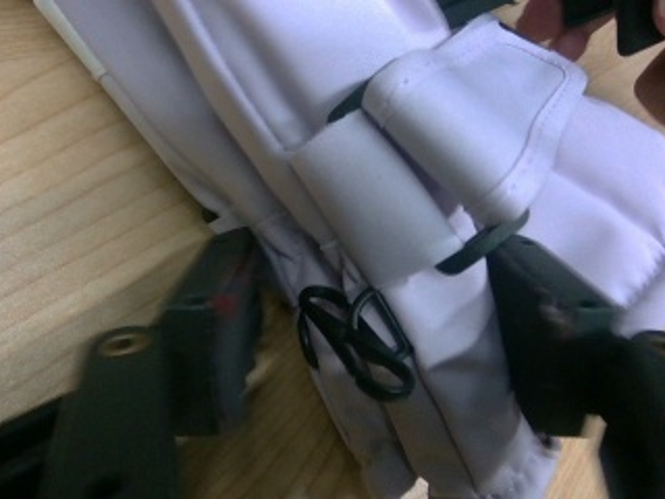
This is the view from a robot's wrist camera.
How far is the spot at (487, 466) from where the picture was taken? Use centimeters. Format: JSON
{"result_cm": 8.0}
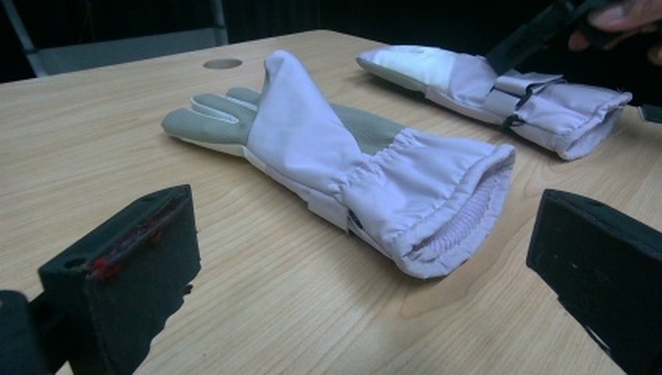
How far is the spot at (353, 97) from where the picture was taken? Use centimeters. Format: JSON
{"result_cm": 35.1}
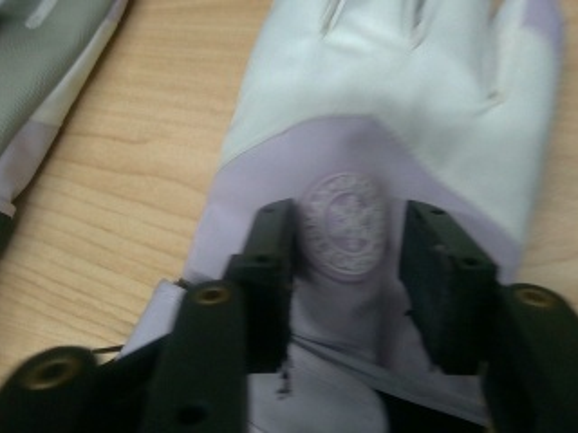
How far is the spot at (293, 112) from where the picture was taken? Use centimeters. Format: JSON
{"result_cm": 10.9}
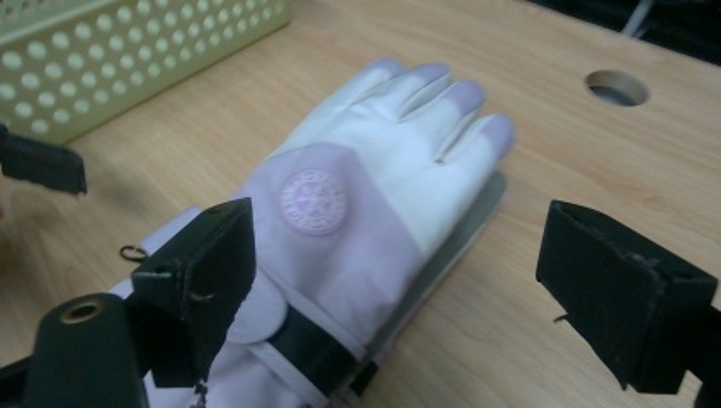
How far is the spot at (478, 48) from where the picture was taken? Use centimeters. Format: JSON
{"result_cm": 35.1}
